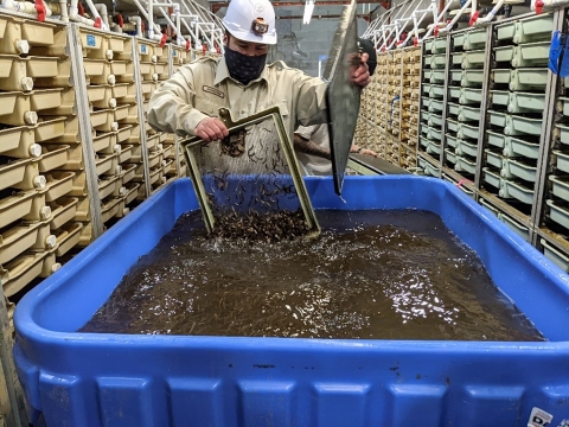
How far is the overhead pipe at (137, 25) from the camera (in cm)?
482.0
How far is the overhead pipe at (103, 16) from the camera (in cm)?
409.0
